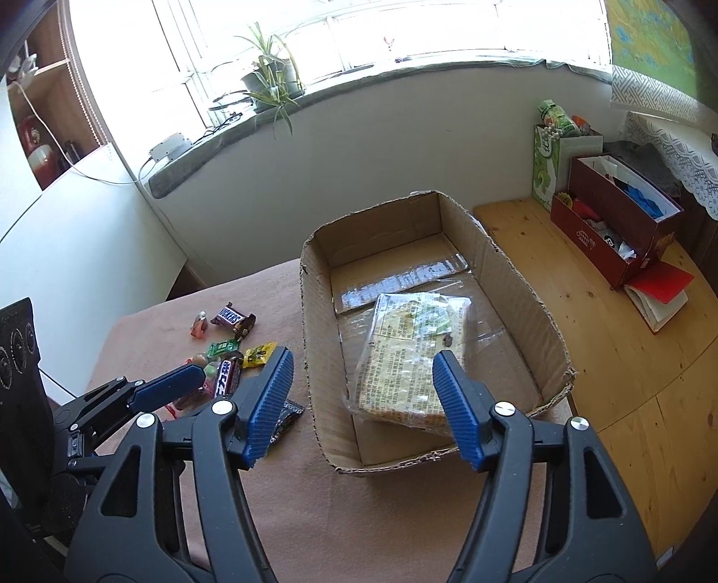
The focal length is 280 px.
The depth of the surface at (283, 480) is 0.19 m.
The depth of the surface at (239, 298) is 0.37 m.
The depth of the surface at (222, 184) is 0.66 m.
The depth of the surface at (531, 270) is 0.56 m.
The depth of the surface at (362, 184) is 0.70 m.
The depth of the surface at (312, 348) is 0.21 m.
